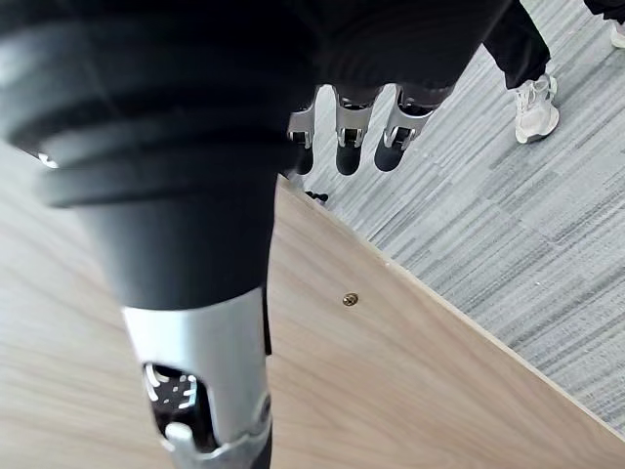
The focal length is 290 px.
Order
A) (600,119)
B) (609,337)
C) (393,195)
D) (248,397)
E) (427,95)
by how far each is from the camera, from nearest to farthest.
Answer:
(248,397) → (427,95) → (609,337) → (600,119) → (393,195)

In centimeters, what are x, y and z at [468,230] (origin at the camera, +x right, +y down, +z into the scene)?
(52.4, -5.2, 94.3)

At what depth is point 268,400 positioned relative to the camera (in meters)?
0.077

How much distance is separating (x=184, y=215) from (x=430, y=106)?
0.121 metres

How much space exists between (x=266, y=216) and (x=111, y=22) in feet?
0.126

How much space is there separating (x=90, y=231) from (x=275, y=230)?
148 mm

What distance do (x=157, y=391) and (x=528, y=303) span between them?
0.922 meters

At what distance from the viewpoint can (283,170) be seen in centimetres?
6.1

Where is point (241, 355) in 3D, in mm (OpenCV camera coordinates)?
(-14, 25, 67)

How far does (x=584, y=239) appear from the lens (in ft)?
2.313

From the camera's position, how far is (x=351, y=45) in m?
0.068

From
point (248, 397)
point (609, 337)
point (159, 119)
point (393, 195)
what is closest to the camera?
point (159, 119)

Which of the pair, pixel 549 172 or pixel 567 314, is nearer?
pixel 567 314

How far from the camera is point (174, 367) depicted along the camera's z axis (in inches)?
2.46

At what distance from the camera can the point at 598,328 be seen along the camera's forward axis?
63.7cm

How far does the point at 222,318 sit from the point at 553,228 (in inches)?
38.19

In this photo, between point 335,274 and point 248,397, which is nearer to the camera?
point 248,397

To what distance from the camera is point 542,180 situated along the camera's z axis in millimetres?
828

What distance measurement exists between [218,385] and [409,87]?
0.371 feet

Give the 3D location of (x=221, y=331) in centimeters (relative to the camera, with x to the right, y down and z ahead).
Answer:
(-1.8, 1.8, 6.2)

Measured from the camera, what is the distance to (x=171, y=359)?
0.203 ft

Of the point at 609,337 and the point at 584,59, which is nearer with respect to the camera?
the point at 609,337

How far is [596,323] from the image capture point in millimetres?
642
